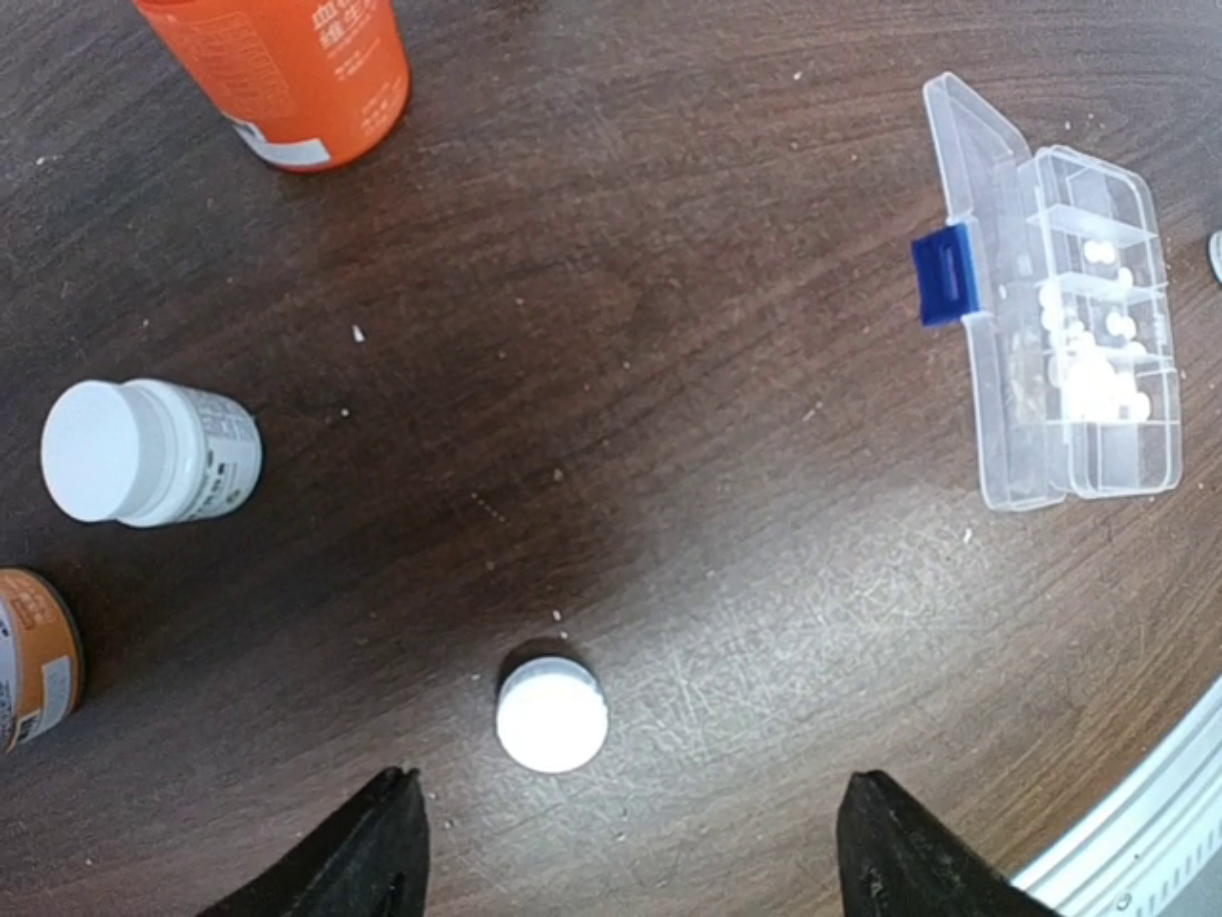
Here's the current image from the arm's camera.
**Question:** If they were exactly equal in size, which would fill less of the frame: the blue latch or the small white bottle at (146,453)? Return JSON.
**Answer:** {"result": "the blue latch"}

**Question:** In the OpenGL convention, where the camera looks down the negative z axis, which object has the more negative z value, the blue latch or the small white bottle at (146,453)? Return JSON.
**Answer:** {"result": "the blue latch"}

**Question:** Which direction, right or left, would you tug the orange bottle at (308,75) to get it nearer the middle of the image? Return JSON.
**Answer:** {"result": "right"}

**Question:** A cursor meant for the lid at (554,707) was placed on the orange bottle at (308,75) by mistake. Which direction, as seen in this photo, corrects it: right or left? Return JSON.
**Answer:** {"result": "right"}

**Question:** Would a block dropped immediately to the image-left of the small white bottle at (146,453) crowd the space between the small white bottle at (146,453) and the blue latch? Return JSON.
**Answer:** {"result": "no"}

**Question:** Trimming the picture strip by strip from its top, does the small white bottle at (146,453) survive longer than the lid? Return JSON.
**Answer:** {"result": "no"}

